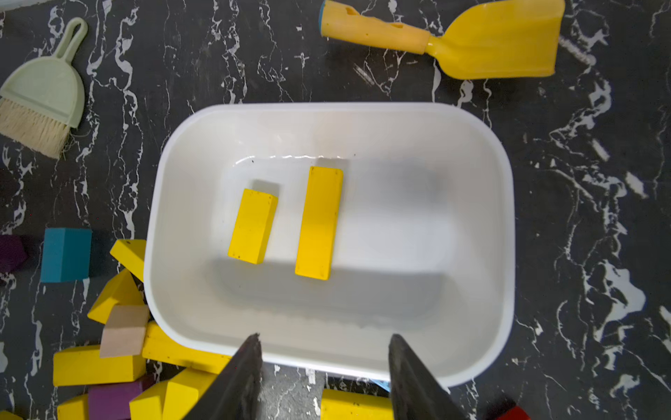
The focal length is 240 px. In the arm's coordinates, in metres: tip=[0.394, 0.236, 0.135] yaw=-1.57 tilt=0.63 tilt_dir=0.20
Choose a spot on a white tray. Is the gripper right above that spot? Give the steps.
White tray: at (327, 105)
Where the gripper would land: (346, 295)
Gap right in the picture ≈ -0.007 m
Gap up in the picture ≈ 0.129 m
Picture right, in the arm's axes = (cos(yaw), sin(yaw)) = (cos(-1.57), sin(-1.57)) = (0.001, -1.000)
Picture up, in the arm's axes = (-sin(yaw), cos(yaw)) = (1.000, 0.001)
Move = gap right × picture right + gap up × picture up = -0.007 × (0.001, -1.000) + 0.129 × (1.000, 0.001) = (0.129, 0.007) m
New position = tip + move = (0.394, 0.236) + (0.129, 0.007) = (0.523, 0.243) m
Distance to move = √(0.129² + 0.007²) = 0.129 m
Lined up (within 0.02 m)? 0.129 ≥ 0.02, so no
